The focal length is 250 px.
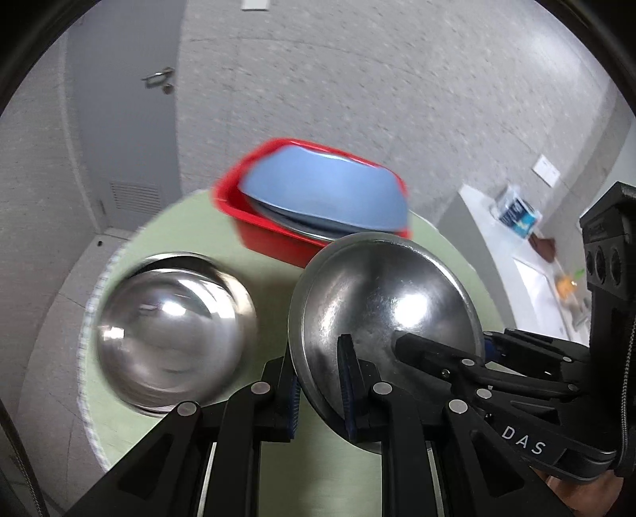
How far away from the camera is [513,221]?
80.4 cm

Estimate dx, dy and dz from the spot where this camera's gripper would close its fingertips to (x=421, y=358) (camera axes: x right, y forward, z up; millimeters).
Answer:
(61, 5, -15)

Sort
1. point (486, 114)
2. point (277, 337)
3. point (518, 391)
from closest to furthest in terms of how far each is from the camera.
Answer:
point (518, 391)
point (277, 337)
point (486, 114)

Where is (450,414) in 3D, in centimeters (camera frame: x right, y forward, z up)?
(4.0, 6.1, -4.3)

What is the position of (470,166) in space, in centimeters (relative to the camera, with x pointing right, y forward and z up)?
(60.9, 80.6, 44.4)

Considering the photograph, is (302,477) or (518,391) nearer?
(518,391)

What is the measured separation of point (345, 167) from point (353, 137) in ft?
1.96

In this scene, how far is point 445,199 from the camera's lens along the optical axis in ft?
3.18

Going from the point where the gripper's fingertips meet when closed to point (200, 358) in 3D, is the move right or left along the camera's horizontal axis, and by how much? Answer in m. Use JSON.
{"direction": "left", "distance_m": 0.110}

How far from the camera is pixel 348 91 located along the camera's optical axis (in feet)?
2.19

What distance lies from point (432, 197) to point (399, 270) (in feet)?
3.25

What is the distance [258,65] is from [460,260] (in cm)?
84.7

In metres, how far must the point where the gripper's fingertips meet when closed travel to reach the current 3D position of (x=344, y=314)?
0.03

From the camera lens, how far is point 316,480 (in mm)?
159

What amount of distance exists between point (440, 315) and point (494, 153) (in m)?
0.97

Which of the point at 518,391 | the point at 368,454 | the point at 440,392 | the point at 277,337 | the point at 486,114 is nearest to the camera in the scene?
the point at 518,391

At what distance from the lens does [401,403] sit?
68mm

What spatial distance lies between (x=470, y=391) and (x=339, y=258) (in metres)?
0.10

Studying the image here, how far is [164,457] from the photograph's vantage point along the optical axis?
0.146ft

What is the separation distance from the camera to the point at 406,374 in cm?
14.6

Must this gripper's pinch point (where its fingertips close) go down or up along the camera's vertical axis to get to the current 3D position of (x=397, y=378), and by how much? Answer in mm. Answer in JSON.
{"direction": "down", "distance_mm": 30}

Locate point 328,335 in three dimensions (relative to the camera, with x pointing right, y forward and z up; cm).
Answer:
(0.5, 14.4, -3.5)

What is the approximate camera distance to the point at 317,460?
0.560 feet

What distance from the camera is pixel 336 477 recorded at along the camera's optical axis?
0.16 metres

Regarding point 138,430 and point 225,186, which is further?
point 225,186

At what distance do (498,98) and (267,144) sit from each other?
85.7 centimetres

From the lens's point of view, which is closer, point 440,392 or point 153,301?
point 440,392
